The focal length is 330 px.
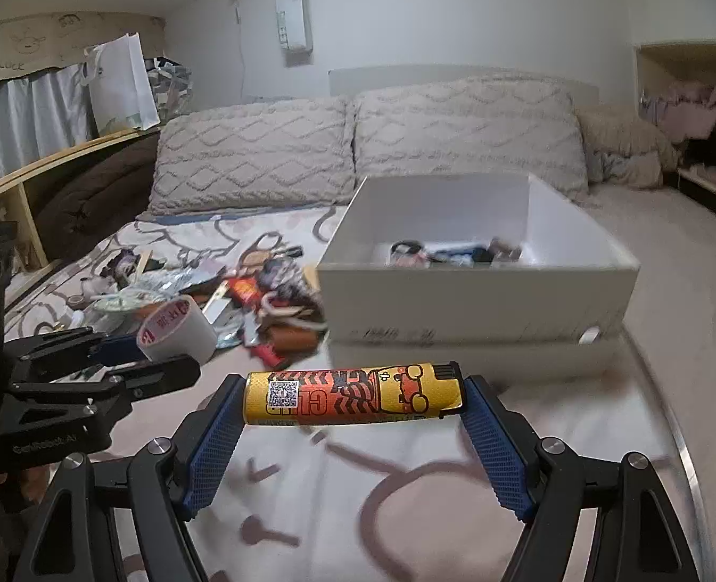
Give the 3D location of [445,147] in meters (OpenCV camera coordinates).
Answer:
(0.225, -0.369, 0.772)

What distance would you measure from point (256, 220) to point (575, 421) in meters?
0.638

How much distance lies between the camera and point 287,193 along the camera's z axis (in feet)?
2.680

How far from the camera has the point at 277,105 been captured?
870mm

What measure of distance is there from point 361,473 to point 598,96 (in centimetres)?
157.4

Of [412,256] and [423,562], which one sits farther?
[412,256]

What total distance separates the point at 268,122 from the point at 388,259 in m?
0.655

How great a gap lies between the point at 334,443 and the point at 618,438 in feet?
0.720

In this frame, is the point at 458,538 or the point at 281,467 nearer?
the point at 458,538

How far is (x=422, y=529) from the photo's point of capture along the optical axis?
152mm

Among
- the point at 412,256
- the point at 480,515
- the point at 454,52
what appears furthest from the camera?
the point at 454,52

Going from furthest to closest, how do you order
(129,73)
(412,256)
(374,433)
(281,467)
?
(129,73) → (412,256) → (374,433) → (281,467)

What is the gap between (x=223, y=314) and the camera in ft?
1.167

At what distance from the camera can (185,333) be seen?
0.154 meters

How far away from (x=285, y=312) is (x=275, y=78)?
1.290 metres

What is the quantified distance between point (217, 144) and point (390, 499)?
0.979 m

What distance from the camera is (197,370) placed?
0.509ft

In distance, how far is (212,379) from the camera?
296 mm

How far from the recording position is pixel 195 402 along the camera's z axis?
0.267 m

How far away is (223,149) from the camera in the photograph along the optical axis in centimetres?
84.2

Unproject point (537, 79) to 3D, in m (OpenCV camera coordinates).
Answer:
(0.536, -0.631, 0.724)

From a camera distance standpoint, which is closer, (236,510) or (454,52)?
(236,510)

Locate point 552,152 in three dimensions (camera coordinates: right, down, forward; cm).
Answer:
(51.9, -37.1, 71.1)
